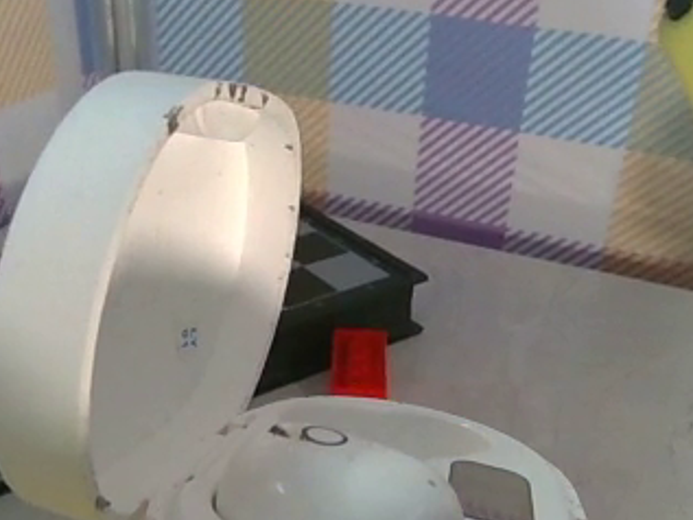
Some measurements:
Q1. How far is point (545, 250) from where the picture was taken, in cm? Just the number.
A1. 76.9

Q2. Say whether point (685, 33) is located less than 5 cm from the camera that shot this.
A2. no

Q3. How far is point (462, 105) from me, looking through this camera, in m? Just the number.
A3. 0.748

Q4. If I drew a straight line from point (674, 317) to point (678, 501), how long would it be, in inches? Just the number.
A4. 8.1

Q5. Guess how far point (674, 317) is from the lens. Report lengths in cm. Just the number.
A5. 61.3

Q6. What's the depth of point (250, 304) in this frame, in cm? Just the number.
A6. 10.3

